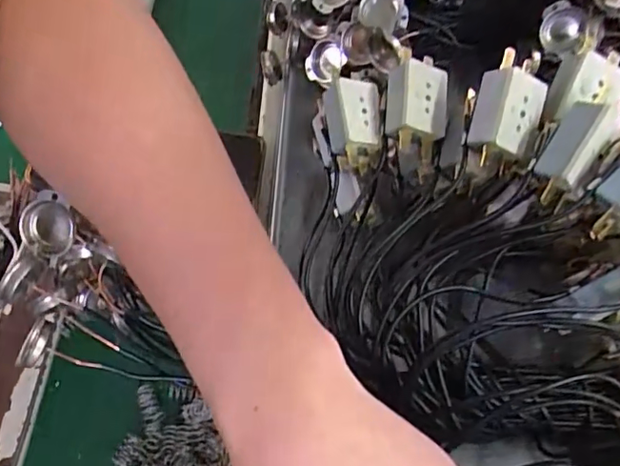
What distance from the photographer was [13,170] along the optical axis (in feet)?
2.399

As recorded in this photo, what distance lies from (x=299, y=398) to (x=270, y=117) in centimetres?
30.5

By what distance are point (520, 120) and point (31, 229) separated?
24.2cm

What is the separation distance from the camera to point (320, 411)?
7.77 inches

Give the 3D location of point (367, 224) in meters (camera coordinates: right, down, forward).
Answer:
(0.034, -0.005, 0.350)

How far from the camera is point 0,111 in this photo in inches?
8.96

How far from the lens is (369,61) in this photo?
384mm

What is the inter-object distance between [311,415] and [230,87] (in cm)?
52.3

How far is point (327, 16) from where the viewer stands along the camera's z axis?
40.7 centimetres

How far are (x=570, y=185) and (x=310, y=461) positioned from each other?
0.174m

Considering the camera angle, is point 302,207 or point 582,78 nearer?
point 582,78

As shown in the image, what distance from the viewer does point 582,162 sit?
0.883ft

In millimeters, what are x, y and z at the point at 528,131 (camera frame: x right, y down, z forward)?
(106, -50, 294)

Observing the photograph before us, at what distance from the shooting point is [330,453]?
0.632 feet

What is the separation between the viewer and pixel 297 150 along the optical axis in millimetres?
425

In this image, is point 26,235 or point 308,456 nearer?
point 308,456

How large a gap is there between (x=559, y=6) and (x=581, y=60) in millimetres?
142

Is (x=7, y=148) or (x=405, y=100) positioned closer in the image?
(x=405, y=100)

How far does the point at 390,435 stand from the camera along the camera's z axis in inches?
8.24

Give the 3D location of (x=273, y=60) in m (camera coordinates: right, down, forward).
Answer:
(-0.031, -0.137, 0.447)

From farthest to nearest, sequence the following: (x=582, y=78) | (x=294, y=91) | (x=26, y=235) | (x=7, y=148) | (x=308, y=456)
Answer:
(x=7, y=148) → (x=294, y=91) → (x=582, y=78) → (x=26, y=235) → (x=308, y=456)

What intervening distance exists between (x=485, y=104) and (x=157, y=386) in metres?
0.235

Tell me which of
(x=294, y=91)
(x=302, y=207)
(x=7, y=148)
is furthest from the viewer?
(x=7, y=148)
